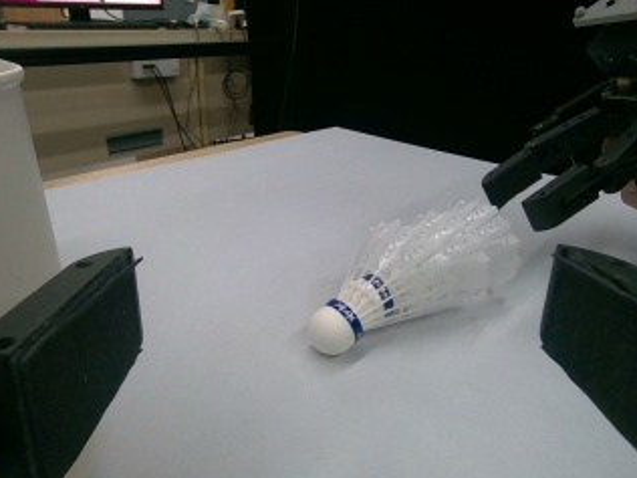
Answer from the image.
### In this photo, does the spot at pixel (146, 136) lie less than 2.3 m from the point the shot was taken from? Reply YES or NO.
YES

### Estimate the camera's range to the spot at pixel (212, 85). Measure in metres. Reply in plain English.
I'd estimate 1.70 m.

### What's the spatial distance between the spot at pixel (146, 136) and the spot at pixel (212, 85) (metres)? Reply in plain English.
approx 0.34 m

